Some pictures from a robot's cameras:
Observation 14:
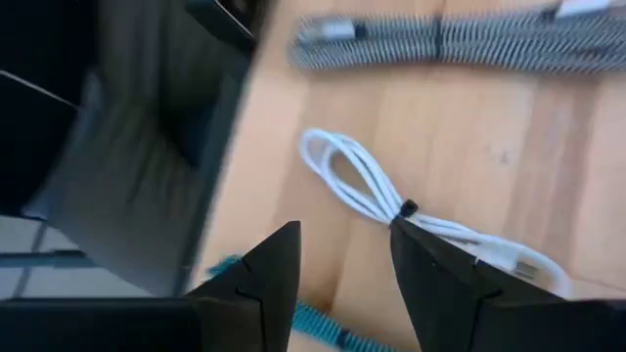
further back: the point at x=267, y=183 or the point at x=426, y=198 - the point at x=267, y=183
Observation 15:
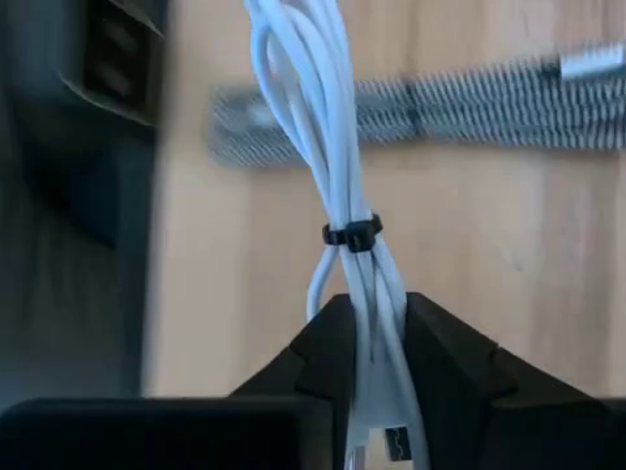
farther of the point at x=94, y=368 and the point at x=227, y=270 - the point at x=94, y=368
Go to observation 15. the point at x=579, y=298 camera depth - 0.138 meters
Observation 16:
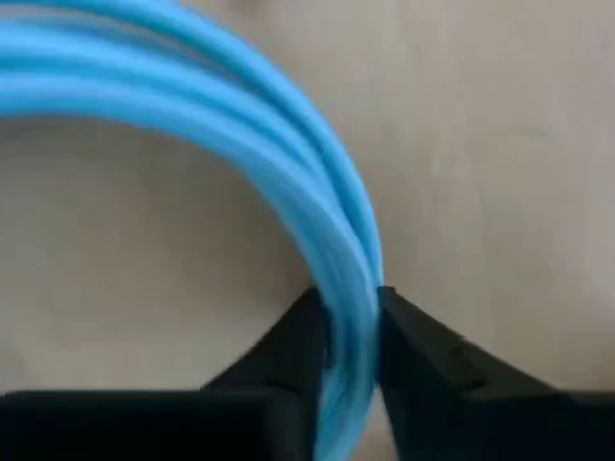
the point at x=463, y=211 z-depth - 0.109 meters
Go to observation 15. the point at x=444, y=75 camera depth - 0.156 meters
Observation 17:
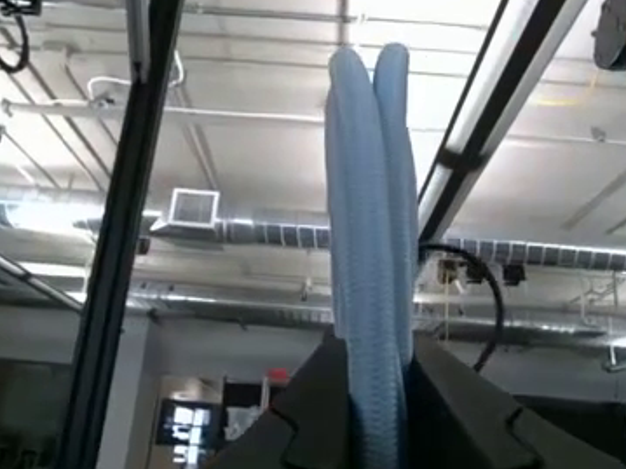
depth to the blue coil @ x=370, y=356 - 0.084 meters
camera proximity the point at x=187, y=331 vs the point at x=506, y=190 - the point at x=506, y=190
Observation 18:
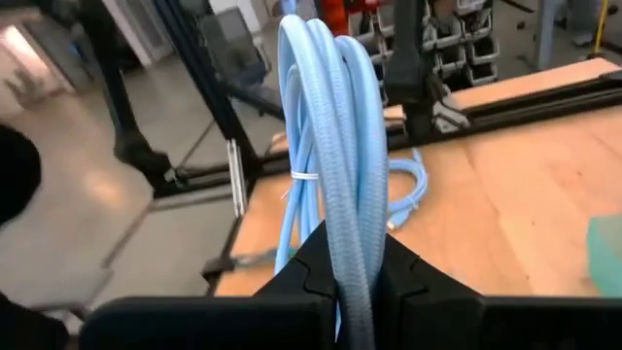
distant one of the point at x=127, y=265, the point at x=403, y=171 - the point at x=127, y=265
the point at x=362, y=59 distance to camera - 0.080 meters
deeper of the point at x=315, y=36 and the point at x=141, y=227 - the point at x=141, y=227
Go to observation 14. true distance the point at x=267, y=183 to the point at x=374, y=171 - 0.067 meters
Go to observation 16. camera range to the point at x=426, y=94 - 0.097 meters
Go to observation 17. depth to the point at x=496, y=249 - 4.023 meters
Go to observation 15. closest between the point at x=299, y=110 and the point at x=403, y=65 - the point at x=299, y=110
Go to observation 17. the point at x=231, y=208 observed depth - 3.891 meters
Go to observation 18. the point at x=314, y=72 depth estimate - 0.070 meters
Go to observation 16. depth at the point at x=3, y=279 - 0.091 meters
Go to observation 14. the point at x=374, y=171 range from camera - 0.156 meters
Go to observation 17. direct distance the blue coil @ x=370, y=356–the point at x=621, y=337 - 5.296 meters
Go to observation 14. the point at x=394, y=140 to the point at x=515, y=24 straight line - 0.074 meters
